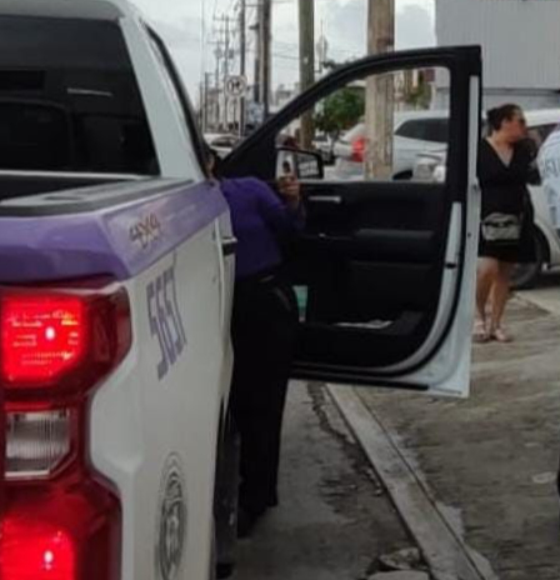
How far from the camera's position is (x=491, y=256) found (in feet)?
32.7

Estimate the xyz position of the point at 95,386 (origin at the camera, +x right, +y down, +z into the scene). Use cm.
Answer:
(-25, 13, 194)

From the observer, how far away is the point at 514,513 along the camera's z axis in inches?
237

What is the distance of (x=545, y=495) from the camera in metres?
6.25

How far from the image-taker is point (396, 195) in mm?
6416

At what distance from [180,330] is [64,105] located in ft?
7.59

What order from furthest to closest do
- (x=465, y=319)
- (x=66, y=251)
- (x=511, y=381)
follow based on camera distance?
(x=511, y=381), (x=465, y=319), (x=66, y=251)

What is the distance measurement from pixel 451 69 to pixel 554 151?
0.52 m

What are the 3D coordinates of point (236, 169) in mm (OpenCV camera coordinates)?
(-174, -493, 5829)

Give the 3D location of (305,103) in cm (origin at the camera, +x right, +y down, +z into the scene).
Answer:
(11, -76, 578)

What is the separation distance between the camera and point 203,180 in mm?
4335

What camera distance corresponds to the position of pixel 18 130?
15.1ft

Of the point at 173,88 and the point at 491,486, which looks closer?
the point at 173,88

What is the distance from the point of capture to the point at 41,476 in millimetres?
1923

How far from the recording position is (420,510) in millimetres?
6183

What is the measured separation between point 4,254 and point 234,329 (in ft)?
11.7

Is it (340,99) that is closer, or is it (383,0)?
(383,0)

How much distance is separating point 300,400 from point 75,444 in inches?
276

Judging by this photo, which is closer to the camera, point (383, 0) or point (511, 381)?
point (511, 381)

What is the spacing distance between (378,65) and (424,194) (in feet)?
3.07

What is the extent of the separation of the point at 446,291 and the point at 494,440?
2.06 meters

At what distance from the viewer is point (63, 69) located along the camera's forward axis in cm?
468

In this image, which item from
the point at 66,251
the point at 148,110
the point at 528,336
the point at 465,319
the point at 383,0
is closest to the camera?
the point at 66,251
